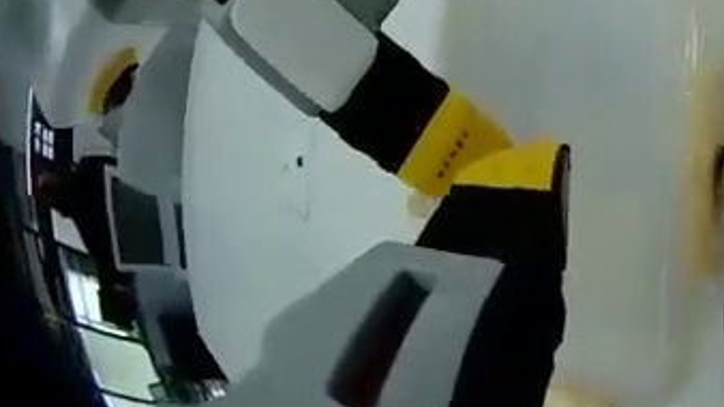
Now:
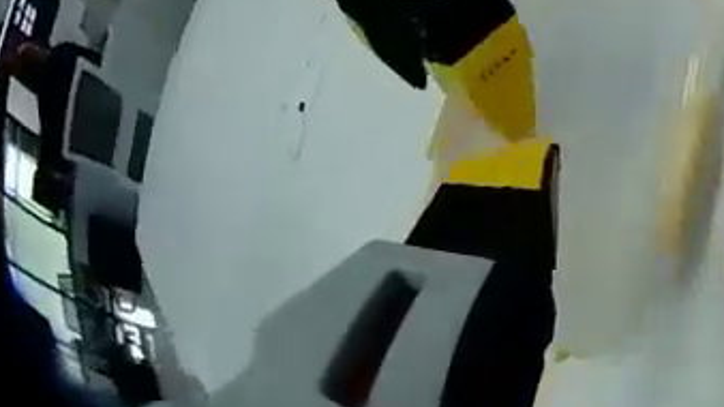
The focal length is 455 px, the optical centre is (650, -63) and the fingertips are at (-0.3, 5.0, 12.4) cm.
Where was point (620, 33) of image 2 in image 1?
[595, 7]
